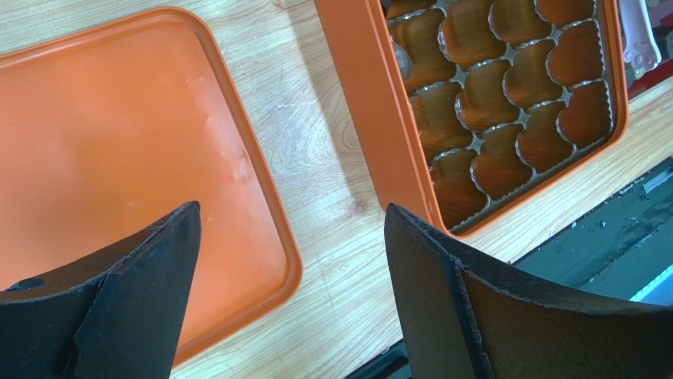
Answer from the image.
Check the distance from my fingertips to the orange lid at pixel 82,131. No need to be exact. Approx. 13 cm.
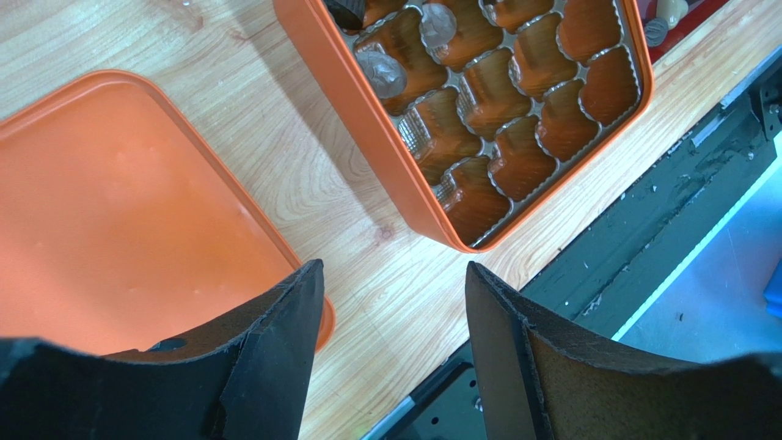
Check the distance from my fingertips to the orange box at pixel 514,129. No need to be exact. Approx. 15 cm.
